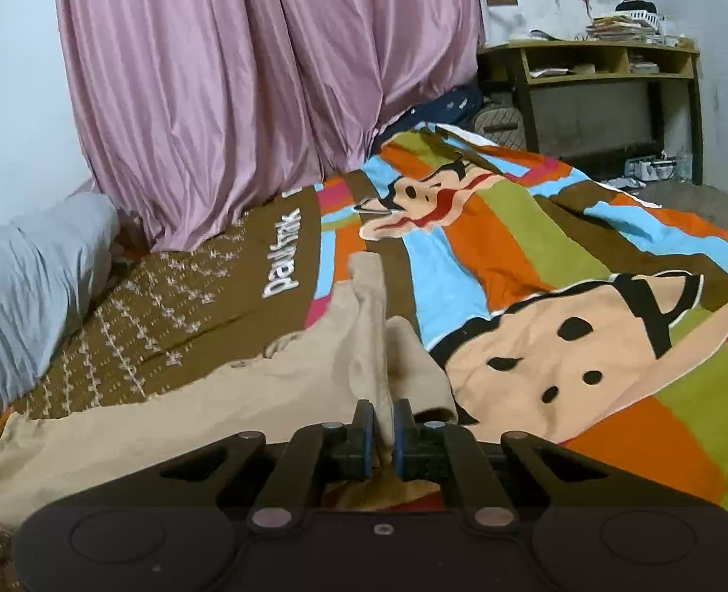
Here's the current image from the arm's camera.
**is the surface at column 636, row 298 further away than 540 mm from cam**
No

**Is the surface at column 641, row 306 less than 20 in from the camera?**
Yes

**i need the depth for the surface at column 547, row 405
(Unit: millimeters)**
227

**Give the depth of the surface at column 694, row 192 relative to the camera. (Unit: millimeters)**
1229

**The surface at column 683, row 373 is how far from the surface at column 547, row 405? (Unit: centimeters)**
9.8

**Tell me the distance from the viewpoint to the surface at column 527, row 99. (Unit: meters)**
1.048

